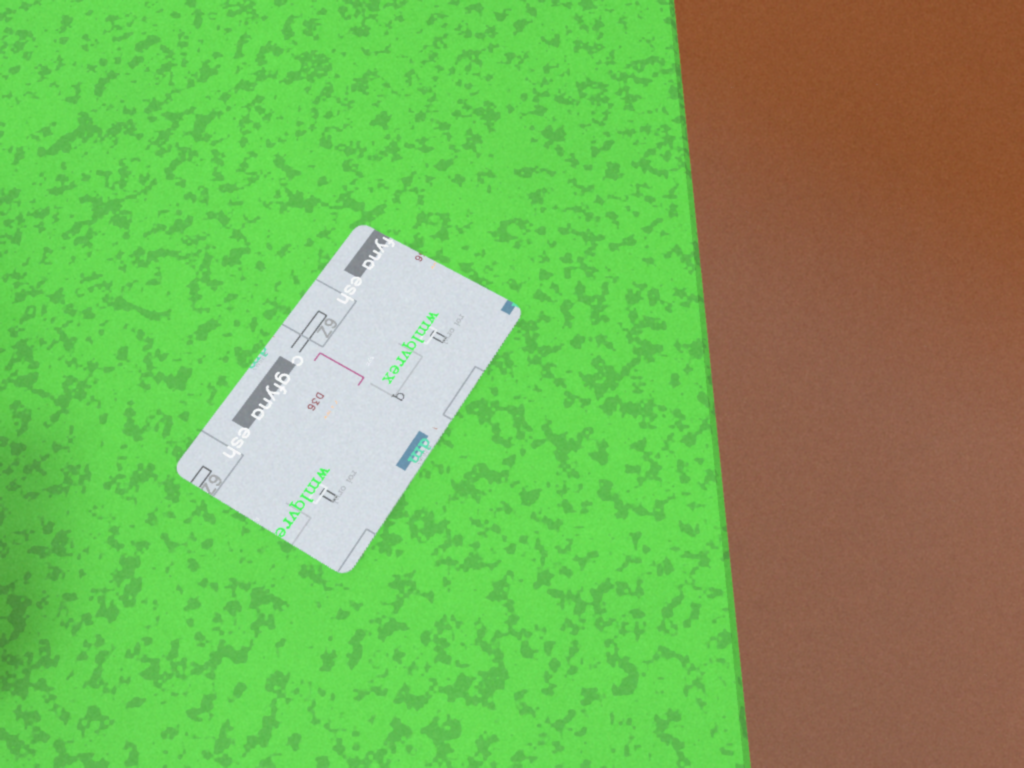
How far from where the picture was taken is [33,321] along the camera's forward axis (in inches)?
12.13

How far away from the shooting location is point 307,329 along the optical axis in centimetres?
30.5

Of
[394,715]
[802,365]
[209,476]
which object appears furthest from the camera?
[802,365]

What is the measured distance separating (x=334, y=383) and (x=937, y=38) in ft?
4.182

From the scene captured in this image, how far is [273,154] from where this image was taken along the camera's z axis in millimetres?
329

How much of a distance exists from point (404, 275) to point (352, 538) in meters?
0.075

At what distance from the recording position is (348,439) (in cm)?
29.3

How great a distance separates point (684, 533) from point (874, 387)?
0.963m

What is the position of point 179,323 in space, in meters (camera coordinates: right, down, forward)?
(-0.090, -0.016, 0.307)

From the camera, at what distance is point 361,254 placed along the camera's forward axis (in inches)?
12.38

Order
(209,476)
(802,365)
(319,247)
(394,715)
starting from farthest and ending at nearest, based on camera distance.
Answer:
(802,365), (319,247), (209,476), (394,715)

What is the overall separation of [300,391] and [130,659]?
0.078 m

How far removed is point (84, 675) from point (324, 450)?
78 millimetres

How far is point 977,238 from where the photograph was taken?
1255mm

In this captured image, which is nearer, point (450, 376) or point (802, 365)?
point (450, 376)

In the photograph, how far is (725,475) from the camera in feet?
3.766

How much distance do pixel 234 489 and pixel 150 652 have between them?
4.4cm

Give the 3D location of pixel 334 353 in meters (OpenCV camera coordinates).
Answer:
(-0.047, -0.008, 0.303)

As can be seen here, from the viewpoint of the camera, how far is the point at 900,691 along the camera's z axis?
1.062 meters

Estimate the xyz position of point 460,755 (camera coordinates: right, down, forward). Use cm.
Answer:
(-1.2, 8.6, 26.2)

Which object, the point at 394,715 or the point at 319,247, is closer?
the point at 394,715

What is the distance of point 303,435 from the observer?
293 mm

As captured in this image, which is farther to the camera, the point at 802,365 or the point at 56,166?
the point at 802,365
